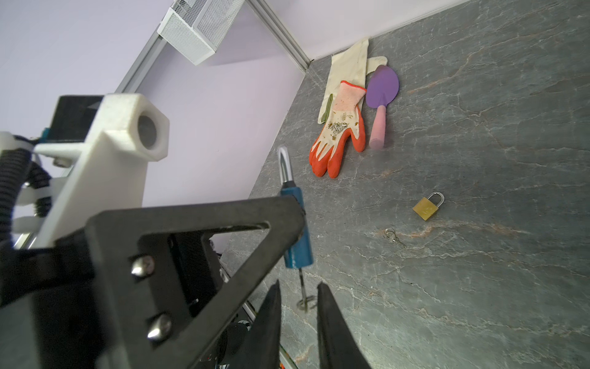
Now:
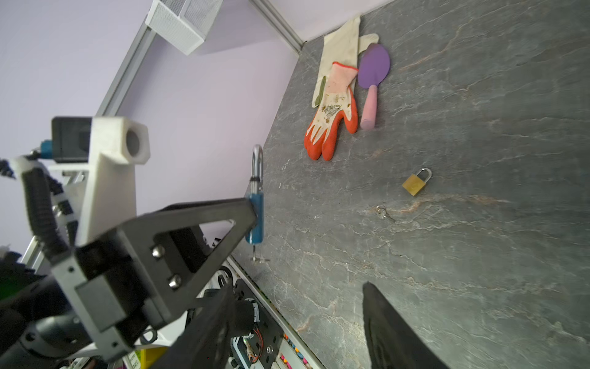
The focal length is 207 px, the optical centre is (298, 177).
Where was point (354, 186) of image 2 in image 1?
[361, 206]
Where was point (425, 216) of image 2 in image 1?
[437, 242]
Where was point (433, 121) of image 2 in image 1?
[444, 145]
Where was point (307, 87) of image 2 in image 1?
[313, 103]
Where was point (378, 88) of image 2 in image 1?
[387, 108]
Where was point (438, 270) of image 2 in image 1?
[453, 303]
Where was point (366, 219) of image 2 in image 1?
[374, 242]
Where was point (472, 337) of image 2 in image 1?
out of view
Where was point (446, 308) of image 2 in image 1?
[463, 346]
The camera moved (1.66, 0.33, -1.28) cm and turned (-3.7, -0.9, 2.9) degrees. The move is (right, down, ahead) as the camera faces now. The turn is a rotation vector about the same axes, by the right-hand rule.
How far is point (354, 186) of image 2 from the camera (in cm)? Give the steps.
Same point in image 1: (361, 206)
Lens distortion: small
With the camera's turn undone = (361, 206) rotated by (3.7, 0.9, -2.9) degrees = (365, 189)
Parallax in x = 365 - 354 = 11 px
Pixels from centre = 365 - 298 = 67 px
Depth = (focal length · move right - pixels from centre · move ahead) / parallax = (207 · 1.66 - 67 · (-1.28)) / 11 = (343.62 - (-85.76)) / 11 = 429.38 / 11 = 39.0 cm
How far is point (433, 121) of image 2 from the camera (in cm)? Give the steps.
Same point in image 1: (444, 145)
Lens distortion: small
With the camera's turn undone = (444, 145) rotated by (3.7, 0.9, -2.9) degrees = (449, 123)
Parallax in x = 449 - 433 = 16 px
Pixels from centre = 449 - 298 = 151 px
Depth = (focal length · move right - pixels from centre · move ahead) / parallax = (207 · 1.66 - 151 · (-1.28)) / 16 = (343.62 - (-193.28)) / 16 = 536.9 / 16 = 33.6 cm
